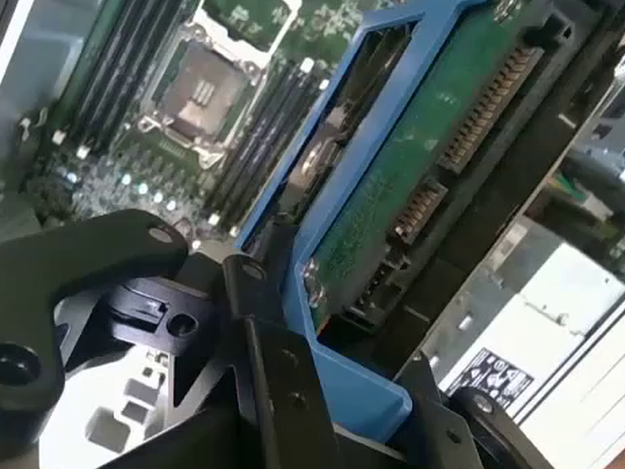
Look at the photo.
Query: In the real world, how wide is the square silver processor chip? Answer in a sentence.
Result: The physical width of the square silver processor chip comes out to 4.8 cm.
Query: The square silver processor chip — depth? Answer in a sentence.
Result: From the viewpoint of this photo, the square silver processor chip is 42.3 cm away.
